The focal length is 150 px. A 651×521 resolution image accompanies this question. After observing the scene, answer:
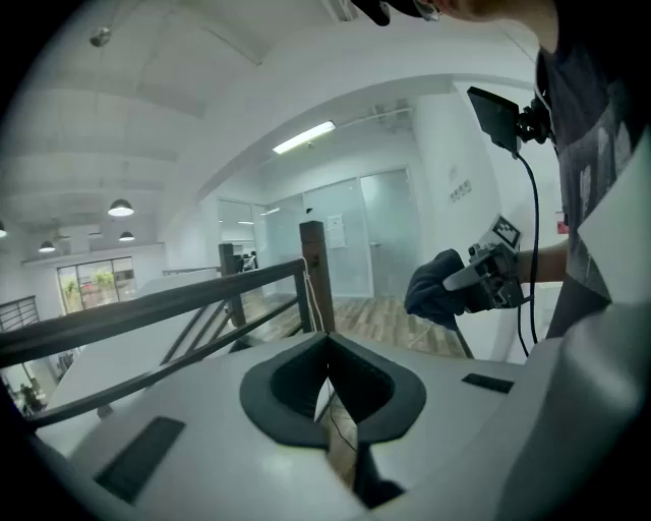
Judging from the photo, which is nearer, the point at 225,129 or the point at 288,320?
the point at 225,129

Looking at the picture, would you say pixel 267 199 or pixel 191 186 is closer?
pixel 191 186

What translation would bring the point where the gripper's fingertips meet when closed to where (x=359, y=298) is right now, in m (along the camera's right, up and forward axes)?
(0.629, -0.713, 2.766)

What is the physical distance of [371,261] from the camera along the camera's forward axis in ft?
9.133

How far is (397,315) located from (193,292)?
223.3 centimetres

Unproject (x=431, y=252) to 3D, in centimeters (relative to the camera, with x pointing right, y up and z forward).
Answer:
(174.8, 10.3, 226.1)

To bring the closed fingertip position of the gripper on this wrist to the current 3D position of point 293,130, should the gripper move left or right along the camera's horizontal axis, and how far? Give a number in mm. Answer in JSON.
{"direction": "left", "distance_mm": 298}

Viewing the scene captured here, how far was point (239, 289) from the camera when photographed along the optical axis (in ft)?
1.787

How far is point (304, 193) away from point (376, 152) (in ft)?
5.513

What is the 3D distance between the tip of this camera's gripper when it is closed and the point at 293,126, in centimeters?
152.4

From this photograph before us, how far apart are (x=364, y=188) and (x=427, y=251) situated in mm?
1576

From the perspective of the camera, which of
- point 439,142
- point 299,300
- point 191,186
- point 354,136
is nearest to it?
point 299,300

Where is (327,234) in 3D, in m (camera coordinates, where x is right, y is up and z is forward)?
(0.009, 0.497, 3.070)

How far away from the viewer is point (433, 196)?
189.2cm

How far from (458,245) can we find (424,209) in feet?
4.030

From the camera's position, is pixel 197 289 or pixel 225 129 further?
pixel 225 129

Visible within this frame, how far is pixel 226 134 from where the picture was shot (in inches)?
45.00

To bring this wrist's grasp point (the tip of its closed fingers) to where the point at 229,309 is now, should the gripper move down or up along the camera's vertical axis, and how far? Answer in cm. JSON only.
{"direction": "down", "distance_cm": 61.5}

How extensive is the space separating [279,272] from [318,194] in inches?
105.25

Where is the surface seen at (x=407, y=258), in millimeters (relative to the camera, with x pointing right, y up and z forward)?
(1415, 2, 2508)

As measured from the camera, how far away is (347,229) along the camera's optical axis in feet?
9.449

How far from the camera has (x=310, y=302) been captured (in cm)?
101.0

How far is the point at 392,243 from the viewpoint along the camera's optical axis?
2.590 m

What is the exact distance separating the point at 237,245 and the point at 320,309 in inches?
107.06

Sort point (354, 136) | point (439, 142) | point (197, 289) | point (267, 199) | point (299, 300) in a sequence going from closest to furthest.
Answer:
point (197, 289) < point (299, 300) < point (439, 142) < point (354, 136) < point (267, 199)

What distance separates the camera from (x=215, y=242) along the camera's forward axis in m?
2.544

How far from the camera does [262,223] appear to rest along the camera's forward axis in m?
3.627
